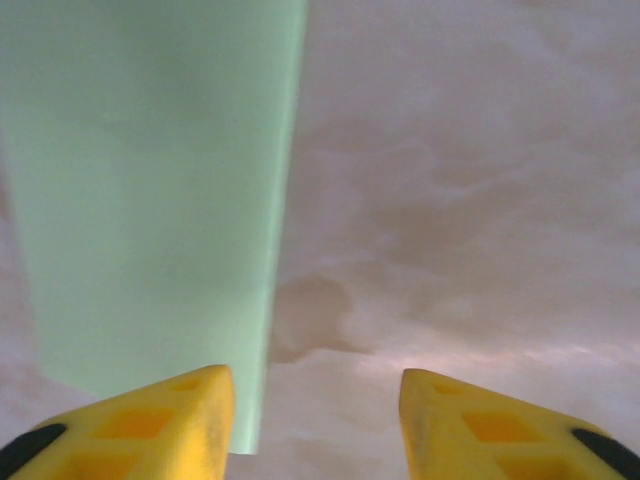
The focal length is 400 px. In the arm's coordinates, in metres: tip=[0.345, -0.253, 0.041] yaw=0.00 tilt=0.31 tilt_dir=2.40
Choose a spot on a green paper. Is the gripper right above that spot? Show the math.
Green paper: pixel (149, 201)
Going straight down, the gripper lands at: (336, 336)
Offset right in the image ≈ -0.061 m
Offset up in the image ≈ 0.039 m
Image right, in the arm's axes = (cos(yaw), sin(yaw)) = (cos(0.00), sin(0.00)) = (1.000, 0.000)
Image up, in the arm's axes = (-sin(yaw), cos(yaw)) = (0.000, 1.000)
Move = offset right × image right + offset up × image up = -0.061 × (1.000, 0.000) + 0.039 × (0.000, 1.000) = (-0.061, 0.039) m
Target = tip + move = (0.345, -0.253) + (-0.061, 0.039) = (0.284, -0.214) m
Length of the move = √((-0.061)² + 0.039²) = 0.072 m
Lined up (within 0.02 m)? 0.072 ≥ 0.02, so no
